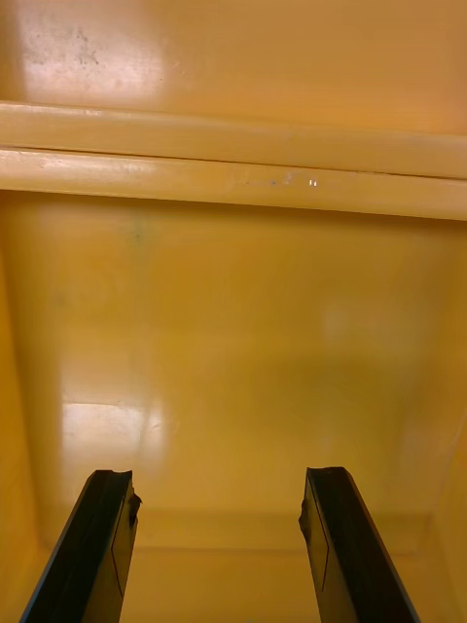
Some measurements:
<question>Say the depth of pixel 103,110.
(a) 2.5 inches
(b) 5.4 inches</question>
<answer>(b)</answer>
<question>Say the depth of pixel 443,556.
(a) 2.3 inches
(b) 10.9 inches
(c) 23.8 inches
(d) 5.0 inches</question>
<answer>(b)</answer>
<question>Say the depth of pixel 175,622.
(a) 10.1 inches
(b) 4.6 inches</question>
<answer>(a)</answer>
